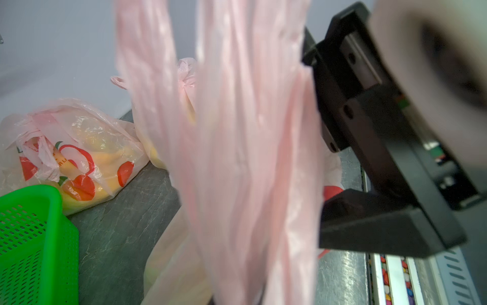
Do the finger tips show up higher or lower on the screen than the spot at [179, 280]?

The finger tips are higher in the photo.

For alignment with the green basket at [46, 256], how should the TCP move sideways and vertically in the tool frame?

Shift it 0.246 m left and 0.117 m down.

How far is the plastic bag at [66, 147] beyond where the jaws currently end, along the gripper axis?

Estimated 0.215 m.

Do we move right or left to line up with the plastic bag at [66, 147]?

The answer is left.

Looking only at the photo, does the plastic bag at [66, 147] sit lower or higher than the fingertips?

In the photo, the plastic bag at [66, 147] appears higher than the fingertips.

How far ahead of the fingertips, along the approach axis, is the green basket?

0.070 m more.

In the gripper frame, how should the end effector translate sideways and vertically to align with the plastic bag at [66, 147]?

It's 0.323 m left and 0.047 m down in the gripper's frame.

